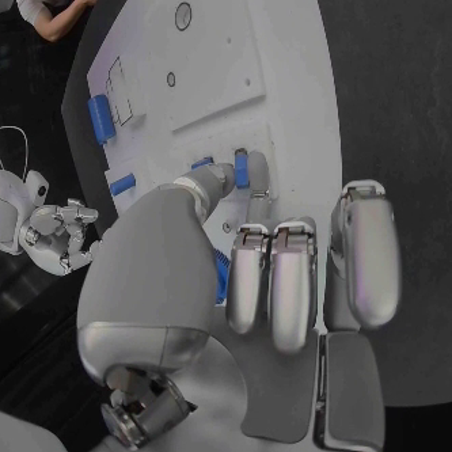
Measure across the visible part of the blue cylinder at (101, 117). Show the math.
Actual size ≈ 6.0 cm
Edge pixels: (96, 97), (107, 139)
Size in the image = √((107 − 96)² + (139 − 97)²) = 43 px
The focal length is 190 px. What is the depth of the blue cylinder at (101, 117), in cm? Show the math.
Depth = focal length × actual size ÷ size in the image = 190 × 6.0 ÷ 43 = 26.5 cm
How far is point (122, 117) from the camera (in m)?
0.213
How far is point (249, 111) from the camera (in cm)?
14.2
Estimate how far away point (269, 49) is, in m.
0.116
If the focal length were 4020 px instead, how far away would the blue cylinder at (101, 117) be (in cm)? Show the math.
Depth = focal length × actual size ÷ size in the image = 4020 × 6.0 ÷ 43 = 560.9 cm
